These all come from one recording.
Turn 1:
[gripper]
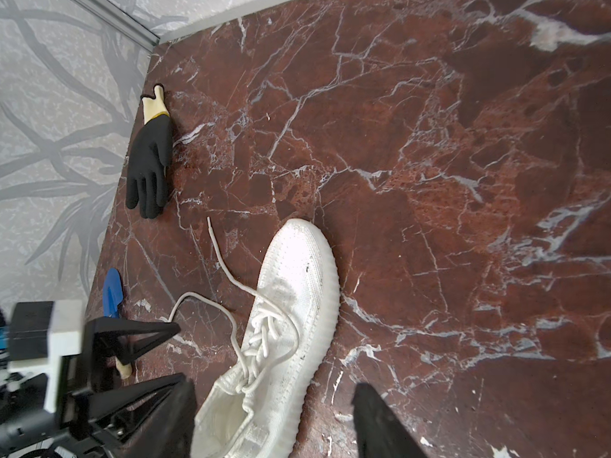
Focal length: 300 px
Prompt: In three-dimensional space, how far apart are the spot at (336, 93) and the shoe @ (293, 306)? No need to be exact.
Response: roughly 9 inches

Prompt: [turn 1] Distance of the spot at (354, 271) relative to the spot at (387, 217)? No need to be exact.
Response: roughly 2 inches

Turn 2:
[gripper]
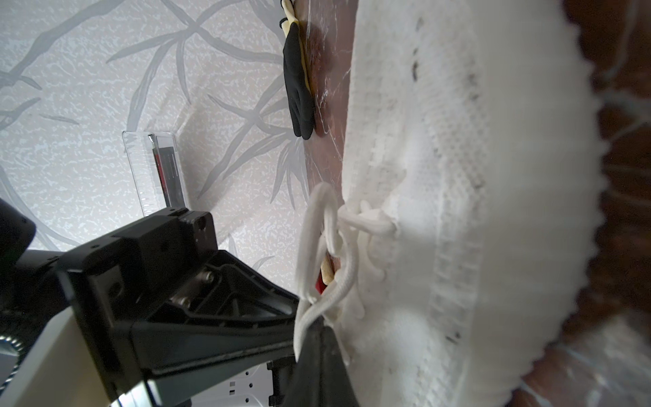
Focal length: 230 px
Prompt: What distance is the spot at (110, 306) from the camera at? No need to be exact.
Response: Around 4 inches.

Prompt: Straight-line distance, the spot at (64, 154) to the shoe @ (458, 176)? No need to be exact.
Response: Roughly 33 inches.

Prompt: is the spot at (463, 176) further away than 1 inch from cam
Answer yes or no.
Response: yes

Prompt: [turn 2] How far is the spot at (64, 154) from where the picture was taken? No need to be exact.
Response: Roughly 22 inches.

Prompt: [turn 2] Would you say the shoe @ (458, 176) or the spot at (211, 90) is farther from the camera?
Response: The spot at (211, 90) is the more distant one.

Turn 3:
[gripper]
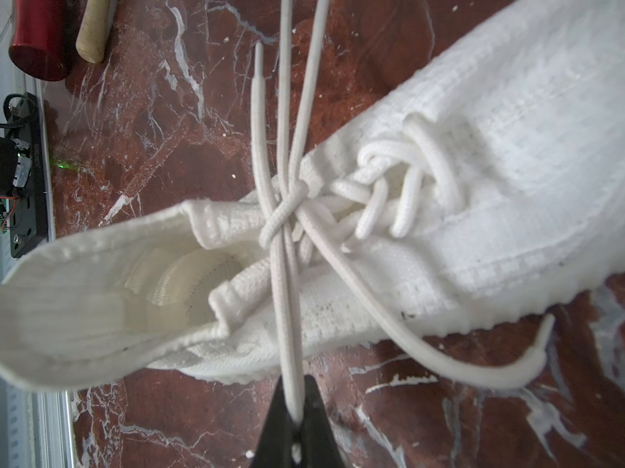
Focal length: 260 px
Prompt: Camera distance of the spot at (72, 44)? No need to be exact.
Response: The camera is 12 inches from the spot at (72, 44).

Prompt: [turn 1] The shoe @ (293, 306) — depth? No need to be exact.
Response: Roughly 12 inches from the viewpoint.

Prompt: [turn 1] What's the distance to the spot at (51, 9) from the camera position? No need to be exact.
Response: I'd estimate 20 inches.

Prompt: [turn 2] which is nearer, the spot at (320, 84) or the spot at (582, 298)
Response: The spot at (582, 298) is nearer the lens.

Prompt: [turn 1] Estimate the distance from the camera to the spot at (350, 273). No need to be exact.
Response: Its depth is about 12 inches.

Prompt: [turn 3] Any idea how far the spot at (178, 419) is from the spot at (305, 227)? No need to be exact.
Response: Roughly 7 inches.

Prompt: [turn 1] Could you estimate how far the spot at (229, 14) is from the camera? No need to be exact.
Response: 19 inches or so.

